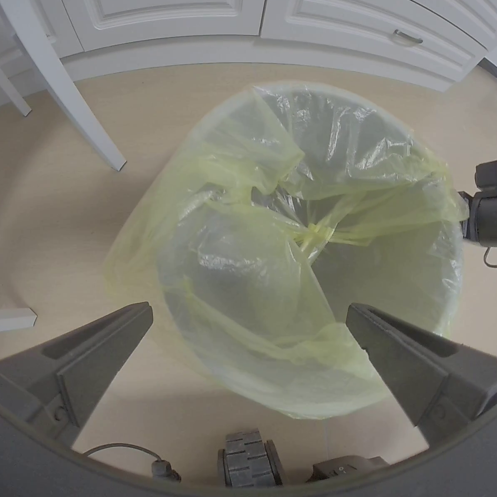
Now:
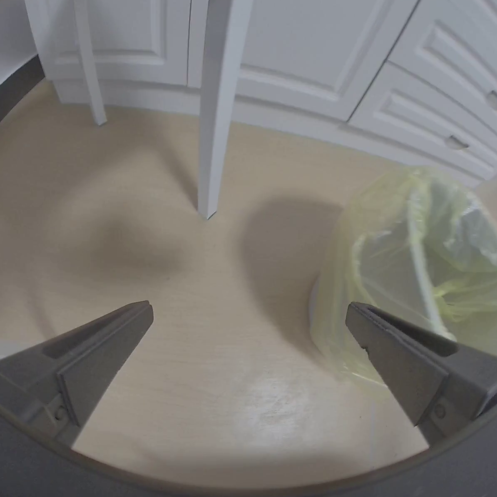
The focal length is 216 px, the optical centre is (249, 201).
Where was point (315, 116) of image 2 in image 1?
[222, 38]
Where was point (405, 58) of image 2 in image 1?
out of view
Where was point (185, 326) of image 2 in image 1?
[111, 270]
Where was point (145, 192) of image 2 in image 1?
[66, 162]
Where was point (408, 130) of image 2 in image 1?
[337, 31]
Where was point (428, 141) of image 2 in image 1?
[367, 40]
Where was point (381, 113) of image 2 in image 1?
[296, 17]
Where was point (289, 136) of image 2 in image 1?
[203, 66]
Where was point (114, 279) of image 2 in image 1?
[54, 245]
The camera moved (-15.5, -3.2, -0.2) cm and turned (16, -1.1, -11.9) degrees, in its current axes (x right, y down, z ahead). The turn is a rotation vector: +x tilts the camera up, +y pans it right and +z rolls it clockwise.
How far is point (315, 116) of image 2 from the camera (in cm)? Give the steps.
Match in image 1: (222, 38)
Lens distortion: too large to triangulate
Depth ≈ 51.6 cm
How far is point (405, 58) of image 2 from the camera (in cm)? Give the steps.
Match in image 1: out of view, so can't triangulate
Depth ≈ 34.7 cm
